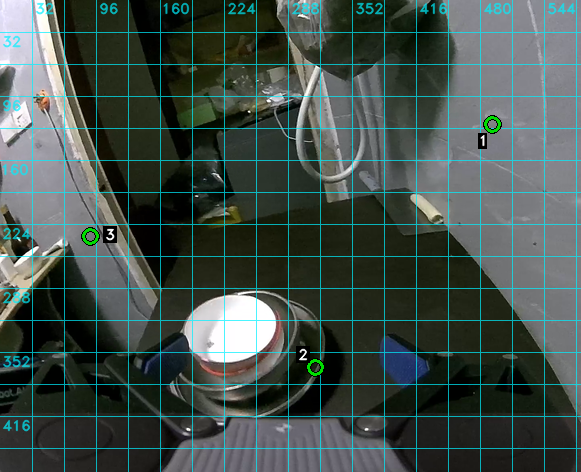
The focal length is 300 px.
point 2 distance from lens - 23.8 cm
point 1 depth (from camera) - 25.1 cm
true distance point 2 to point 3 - 96.5 cm
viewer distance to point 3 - 87.5 cm
